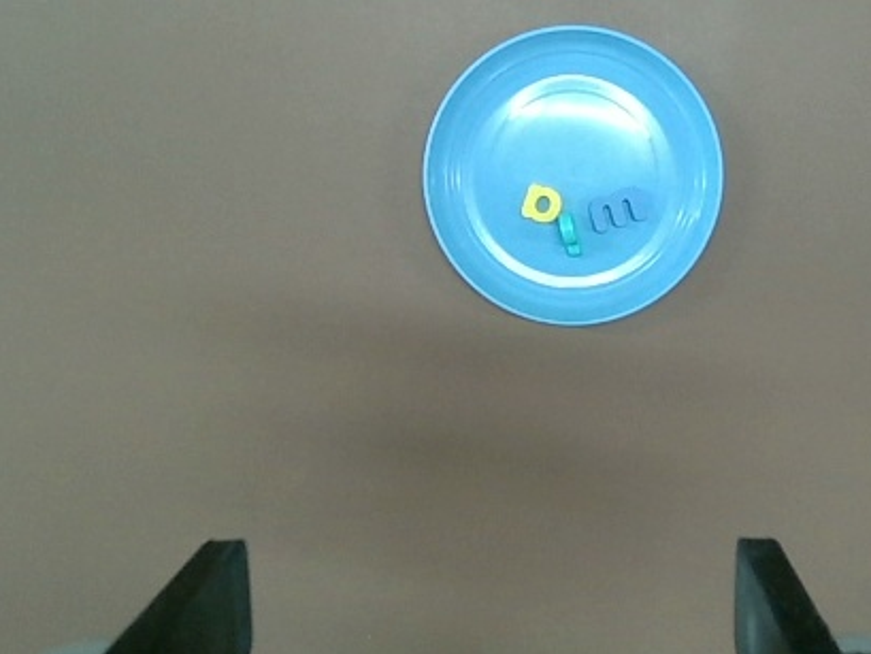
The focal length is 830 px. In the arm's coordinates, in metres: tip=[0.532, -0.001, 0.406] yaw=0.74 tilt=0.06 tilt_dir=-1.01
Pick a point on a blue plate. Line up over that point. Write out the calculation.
Blue plate: pixel (573, 88)
Where the gripper would land: (538, 252)
Offset right in the image ≈ 0.027 m
Offset up in the image ≈ 0.111 m
Image right, in the arm's axes = (cos(yaw), sin(yaw)) = (cos(0.74), sin(0.74)) = (0.738, 0.674)
Image up, in the arm's axes = (-sin(yaw), cos(yaw)) = (-0.674, 0.738)
Move = offset right * image right + offset up * image up = 0.027 * (0.738, 0.674) + 0.111 * (-0.674, 0.738) = (-0.055, 0.100) m
Target = tip + move = (0.532, -0.001) + (-0.055, 0.100) = (0.477, 0.099) m
Distance to move = sqrt((-0.055)^2 + 0.100^2) = 0.114 m
Lined up to begin with (within 0.02 m)? 0.114 >= 0.02, so no
